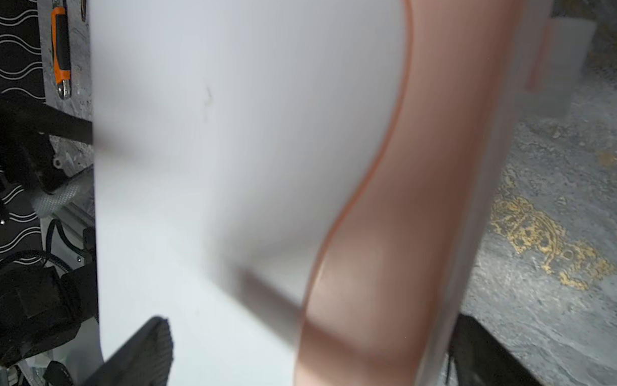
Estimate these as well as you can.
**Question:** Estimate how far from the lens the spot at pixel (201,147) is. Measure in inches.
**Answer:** Roughly 4.1 in from the viewpoint.

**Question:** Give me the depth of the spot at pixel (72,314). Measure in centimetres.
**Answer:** Approximately 43.3 cm.

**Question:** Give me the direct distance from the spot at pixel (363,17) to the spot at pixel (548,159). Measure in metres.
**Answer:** About 0.166 m apart.

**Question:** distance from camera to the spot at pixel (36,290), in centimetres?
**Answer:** The spot at pixel (36,290) sits about 41.5 cm away.

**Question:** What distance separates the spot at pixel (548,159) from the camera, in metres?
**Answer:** Around 0.181 m.

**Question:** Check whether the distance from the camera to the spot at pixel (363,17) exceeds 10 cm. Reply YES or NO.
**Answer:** NO

